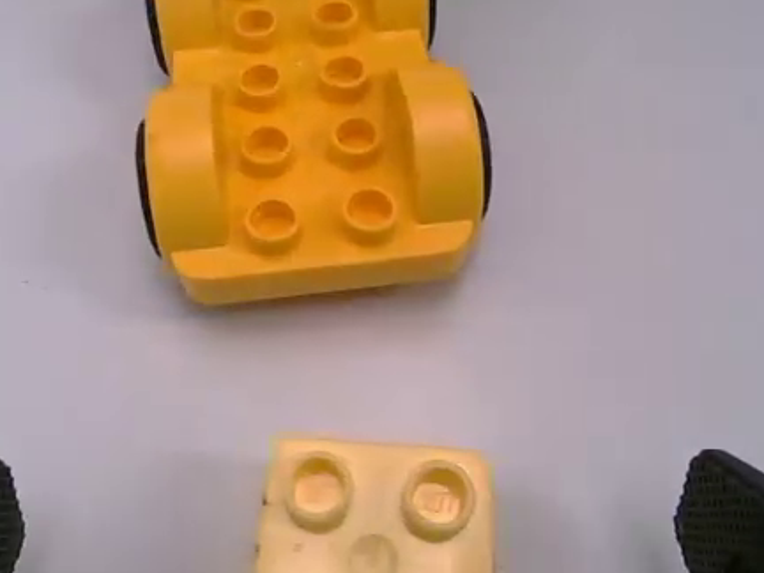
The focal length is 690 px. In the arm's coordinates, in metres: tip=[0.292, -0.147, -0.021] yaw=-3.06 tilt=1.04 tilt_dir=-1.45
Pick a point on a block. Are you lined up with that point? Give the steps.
Block: pixel (374, 565)
Going straight down, the gripper lands at: (351, 494)
Error right in the picture ≈ 0.002 m
Error up in the picture ≈ -0.009 m
Picture right, in the arm's axes = (cos(yaw), sin(yaw)) = (cos(-3.06), sin(-3.06)) = (-0.997, -0.082)
Picture up, in the arm's axes = (-sin(yaw), cos(yaw)) = (0.082, -0.997)
Move = error right × picture right + error up × picture up = 0.002 × (-0.997, -0.082) + (-0.009) × (0.082, -0.997) = (-0.003, 0.009) m
New position = tip + move = (0.292, -0.147) + (-0.003, 0.009) = (0.289, -0.138) m
Length of the move = √((-0.003)² + 0.009²) = 0.009 m
Lined up (within 0.02 m)? 0.009 < 0.02, so yes
